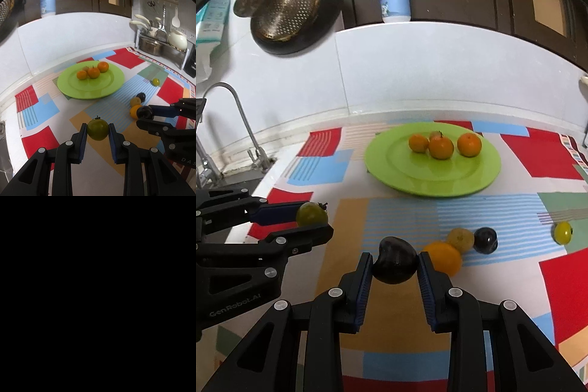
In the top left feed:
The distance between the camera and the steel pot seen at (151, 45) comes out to 49 centimeters.
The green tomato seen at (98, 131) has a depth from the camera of 10 centimeters.
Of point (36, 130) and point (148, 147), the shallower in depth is point (148, 147).
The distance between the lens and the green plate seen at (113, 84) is 27 centimeters.
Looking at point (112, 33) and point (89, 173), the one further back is point (112, 33).
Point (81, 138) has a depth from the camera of 9 centimeters.
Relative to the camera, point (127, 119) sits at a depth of 20 centimeters.
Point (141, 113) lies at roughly 13 centimeters from the camera.
